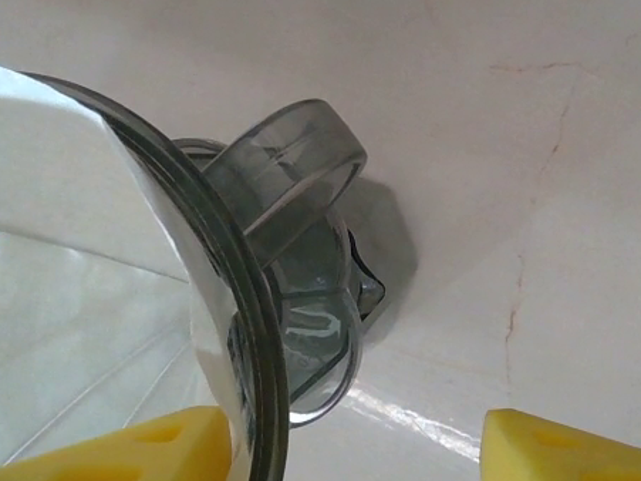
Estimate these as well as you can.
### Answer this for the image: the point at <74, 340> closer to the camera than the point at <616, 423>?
yep

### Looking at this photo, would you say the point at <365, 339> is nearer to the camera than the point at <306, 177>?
nope

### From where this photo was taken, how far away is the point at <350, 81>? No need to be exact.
25 cm

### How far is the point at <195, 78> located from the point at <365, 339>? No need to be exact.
15 cm

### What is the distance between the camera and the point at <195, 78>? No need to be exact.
27 cm

